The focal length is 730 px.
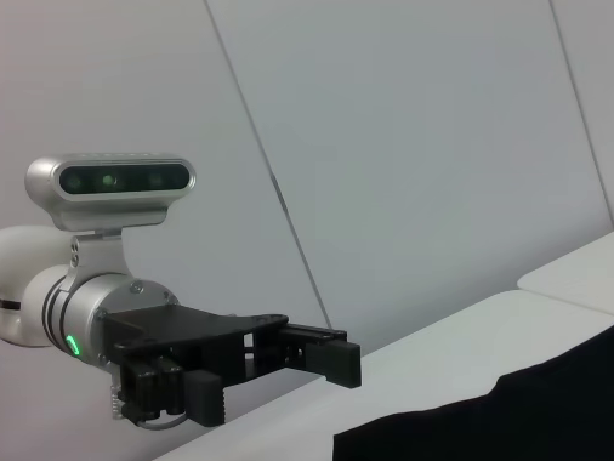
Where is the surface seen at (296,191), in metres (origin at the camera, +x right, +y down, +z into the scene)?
(-0.012, -0.046, 0.850)

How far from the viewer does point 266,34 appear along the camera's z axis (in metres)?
0.813

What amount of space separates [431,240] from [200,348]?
530mm

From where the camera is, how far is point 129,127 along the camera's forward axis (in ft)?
2.608

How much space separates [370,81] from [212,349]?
1.673 feet

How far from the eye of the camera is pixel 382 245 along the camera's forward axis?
0.884 meters

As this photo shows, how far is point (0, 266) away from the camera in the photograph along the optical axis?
0.552 meters

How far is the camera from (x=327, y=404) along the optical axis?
0.750 meters

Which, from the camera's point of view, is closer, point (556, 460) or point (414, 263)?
point (556, 460)

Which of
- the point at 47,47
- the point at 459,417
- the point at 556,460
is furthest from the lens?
the point at 47,47

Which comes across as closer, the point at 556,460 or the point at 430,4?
the point at 556,460

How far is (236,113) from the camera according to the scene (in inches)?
32.29

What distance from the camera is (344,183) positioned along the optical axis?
862 mm

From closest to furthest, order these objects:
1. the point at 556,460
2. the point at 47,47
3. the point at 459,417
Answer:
the point at 556,460
the point at 459,417
the point at 47,47

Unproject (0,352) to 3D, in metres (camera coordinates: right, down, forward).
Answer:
(-0.319, 0.127, 0.782)

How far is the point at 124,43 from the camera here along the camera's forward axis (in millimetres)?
780

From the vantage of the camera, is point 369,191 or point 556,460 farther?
point 369,191

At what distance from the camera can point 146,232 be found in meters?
0.816

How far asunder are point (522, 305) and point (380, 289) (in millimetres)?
170

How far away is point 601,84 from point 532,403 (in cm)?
49.0

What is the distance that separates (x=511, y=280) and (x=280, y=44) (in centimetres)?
41.2

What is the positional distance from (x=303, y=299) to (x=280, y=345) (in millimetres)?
411

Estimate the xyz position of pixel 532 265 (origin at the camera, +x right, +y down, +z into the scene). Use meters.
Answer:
(0.287, 0.044, 0.934)
